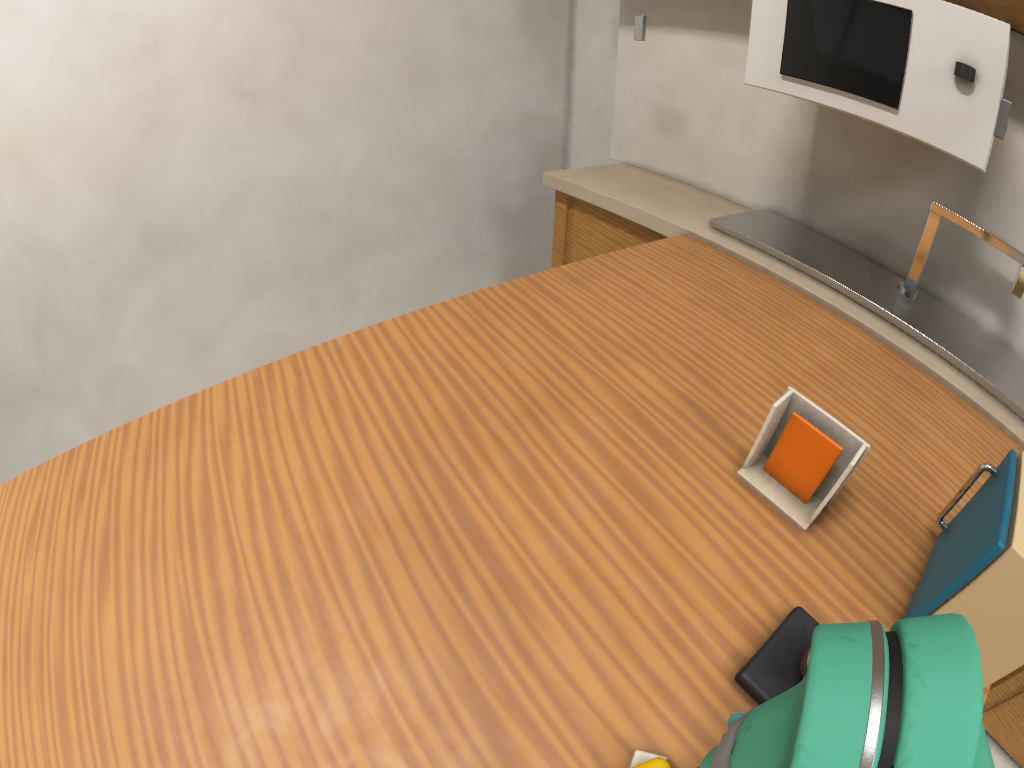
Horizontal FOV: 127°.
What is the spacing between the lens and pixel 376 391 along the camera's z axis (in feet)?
2.538

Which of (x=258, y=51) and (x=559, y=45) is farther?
(x=559, y=45)

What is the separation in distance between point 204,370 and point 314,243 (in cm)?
89.1

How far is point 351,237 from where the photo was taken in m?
2.196

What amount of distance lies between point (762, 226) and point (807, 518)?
46.88 inches

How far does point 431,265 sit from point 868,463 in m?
2.369

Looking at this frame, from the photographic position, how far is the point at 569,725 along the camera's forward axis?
379mm

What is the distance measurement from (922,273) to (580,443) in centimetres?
143.1

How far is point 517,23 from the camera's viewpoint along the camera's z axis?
77.02 inches

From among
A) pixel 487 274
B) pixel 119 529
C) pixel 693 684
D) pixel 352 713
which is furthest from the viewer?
pixel 487 274

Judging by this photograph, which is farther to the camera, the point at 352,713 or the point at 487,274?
the point at 487,274

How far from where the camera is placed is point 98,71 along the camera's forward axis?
39.92 inches

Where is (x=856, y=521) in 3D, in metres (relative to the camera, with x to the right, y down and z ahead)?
(0.526, 0.210, 0.550)

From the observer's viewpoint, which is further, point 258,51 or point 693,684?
point 258,51

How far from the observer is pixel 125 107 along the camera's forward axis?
118.5cm

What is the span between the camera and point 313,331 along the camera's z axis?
2.357m

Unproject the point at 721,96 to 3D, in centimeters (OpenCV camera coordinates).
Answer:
(84.7, -116.3, 149.1)

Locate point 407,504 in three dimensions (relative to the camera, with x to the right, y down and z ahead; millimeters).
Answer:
(-140, 162, 597)

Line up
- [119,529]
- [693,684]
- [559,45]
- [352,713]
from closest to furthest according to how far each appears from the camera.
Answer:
[352,713] → [693,684] → [119,529] → [559,45]

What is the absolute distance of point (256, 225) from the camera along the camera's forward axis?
1862mm

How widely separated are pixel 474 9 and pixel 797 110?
1.609 m

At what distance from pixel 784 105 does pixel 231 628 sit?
81.77 inches

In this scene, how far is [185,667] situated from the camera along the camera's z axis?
1.255 ft
